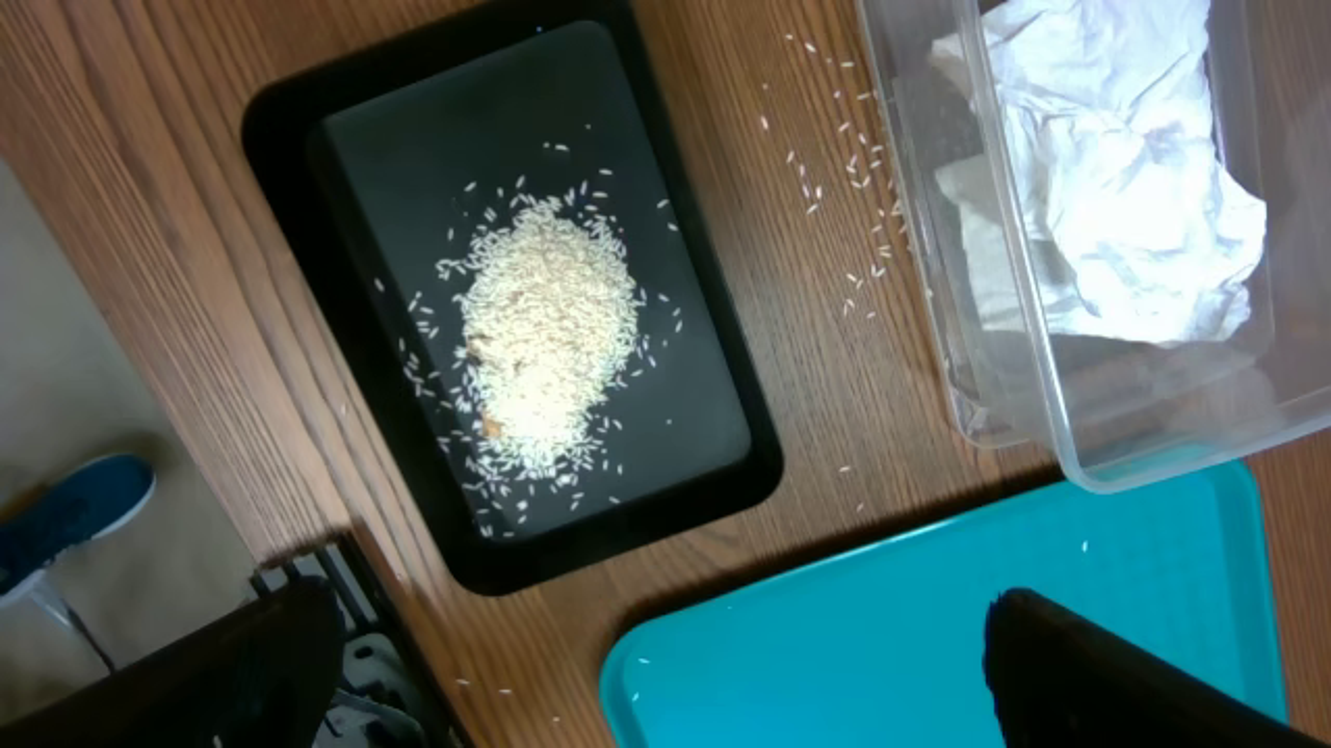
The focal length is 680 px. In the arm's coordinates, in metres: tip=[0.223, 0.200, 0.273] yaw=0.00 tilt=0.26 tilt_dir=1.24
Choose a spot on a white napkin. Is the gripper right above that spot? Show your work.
White napkin: pixel (1144, 221)
Where the gripper would land: (625, 328)
Offset right in the image ≈ 0.253 m
Offset up in the image ≈ 0.059 m
Image right, in the arm's axes = (cos(yaw), sin(yaw)) = (cos(0.00), sin(0.00)) = (1.000, 0.000)
Image up, in the arm's axes = (-sin(yaw), cos(yaw)) = (0.000, 1.000)
Move = offset right × image right + offset up × image up = 0.253 × (1.000, 0.000) + 0.059 × (0.000, 1.000) = (0.253, 0.059) m
Goal = tip + move = (0.223, 0.200) + (0.253, 0.059) = (0.476, 0.259) m
Distance to move = √(0.253² + 0.059²) = 0.260 m
Lined up (within 0.02 m)? 0.260 ≥ 0.02, so no
